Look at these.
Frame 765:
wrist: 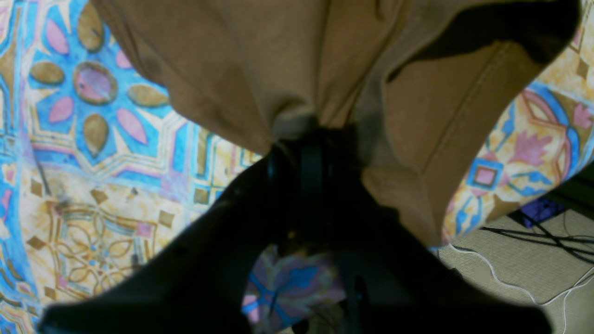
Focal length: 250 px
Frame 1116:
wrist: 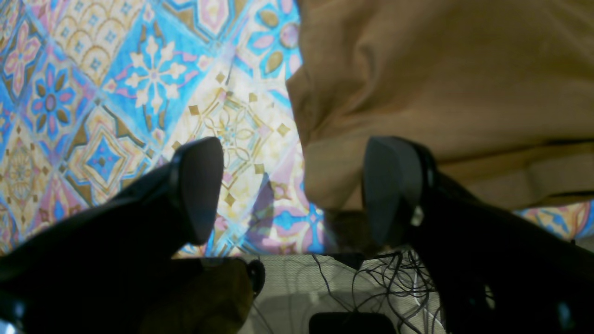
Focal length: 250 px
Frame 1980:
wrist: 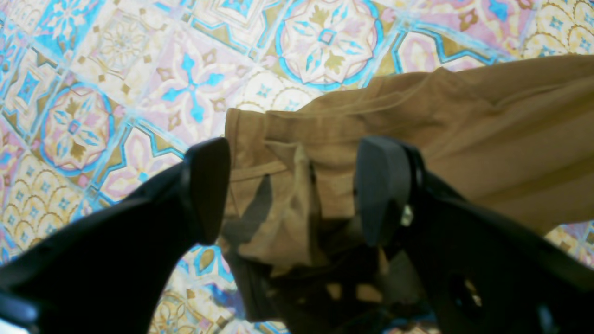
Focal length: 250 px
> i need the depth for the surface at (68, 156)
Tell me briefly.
24.6 cm from the camera.
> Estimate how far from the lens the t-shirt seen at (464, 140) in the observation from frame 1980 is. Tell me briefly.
The camera is 16.0 cm from the t-shirt seen at (464, 140) in the observation from frame 1980.
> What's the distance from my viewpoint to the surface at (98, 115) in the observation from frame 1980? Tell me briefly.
Its depth is about 24.4 cm.
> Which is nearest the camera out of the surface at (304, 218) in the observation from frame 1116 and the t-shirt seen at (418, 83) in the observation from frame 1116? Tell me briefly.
The t-shirt seen at (418, 83) in the observation from frame 1116 is nearer the lens.
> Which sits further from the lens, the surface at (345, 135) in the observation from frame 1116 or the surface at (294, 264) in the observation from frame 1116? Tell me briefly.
My answer is the surface at (294, 264) in the observation from frame 1116.
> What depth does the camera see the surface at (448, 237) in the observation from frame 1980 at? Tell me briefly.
Somewhere near 6.9 cm.
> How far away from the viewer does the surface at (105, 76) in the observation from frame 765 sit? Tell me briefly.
Roughly 9.9 cm from the viewpoint.
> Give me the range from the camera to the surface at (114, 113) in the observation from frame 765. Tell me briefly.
Its depth is about 10.3 cm.
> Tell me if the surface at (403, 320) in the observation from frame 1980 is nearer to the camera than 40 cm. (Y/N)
Y.
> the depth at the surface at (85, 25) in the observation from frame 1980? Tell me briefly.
It's 25.9 cm away.
